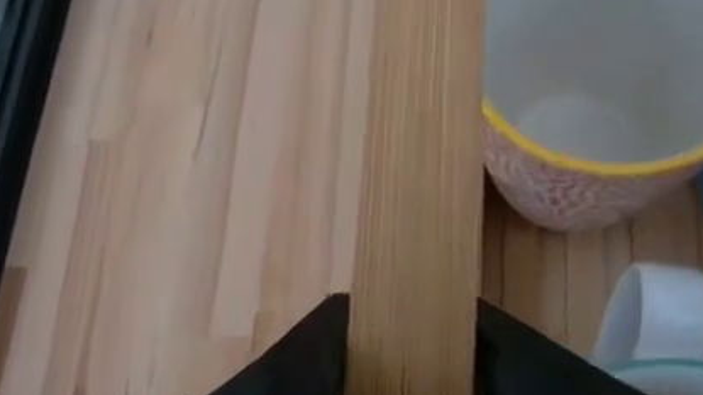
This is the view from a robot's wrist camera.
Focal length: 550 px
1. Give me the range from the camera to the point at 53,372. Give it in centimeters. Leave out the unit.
27.1
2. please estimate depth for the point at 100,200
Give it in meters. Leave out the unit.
0.296
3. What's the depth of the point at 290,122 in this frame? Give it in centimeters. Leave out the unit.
28.5
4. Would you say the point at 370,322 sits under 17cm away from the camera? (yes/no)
yes
